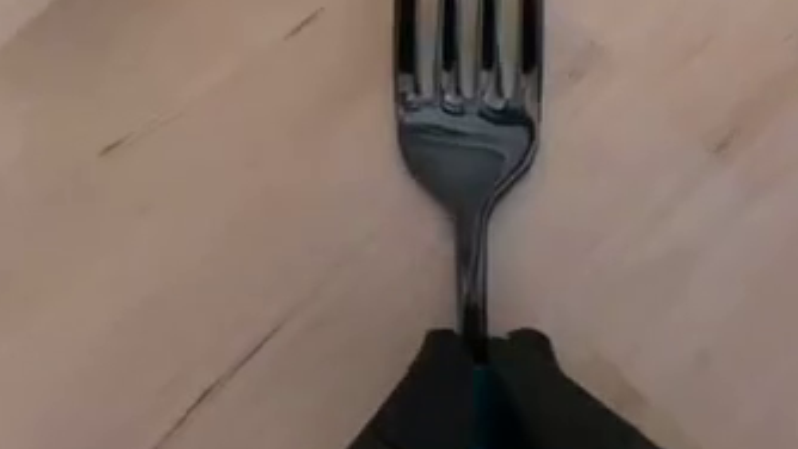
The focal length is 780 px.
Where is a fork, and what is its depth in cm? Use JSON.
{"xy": [467, 106], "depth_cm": 10.5}
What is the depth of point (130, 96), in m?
0.107
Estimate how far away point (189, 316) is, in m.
0.103
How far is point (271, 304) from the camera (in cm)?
10.3
